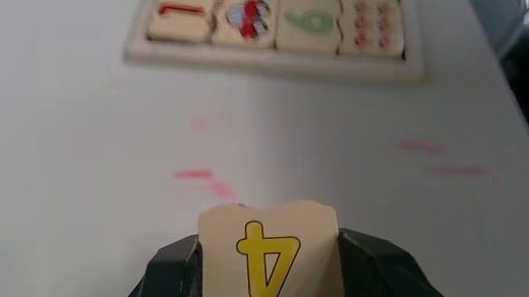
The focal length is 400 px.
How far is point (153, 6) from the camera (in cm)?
18.3
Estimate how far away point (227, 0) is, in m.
0.18
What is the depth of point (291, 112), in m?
0.16
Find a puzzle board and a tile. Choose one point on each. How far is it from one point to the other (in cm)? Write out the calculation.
Puzzle board: pixel (332, 17), depth ≈ 17.9 cm
Tile: pixel (246, 15), depth ≈ 17.9 cm
Gap in the image plane ≈ 3.9 cm
Depth gap = 17.9 − 17.9 = 0.0 cm
Total distance = √(gap in the image plane² + depth gap²) = √(3.9² + 0.0²) = 3.9 cm
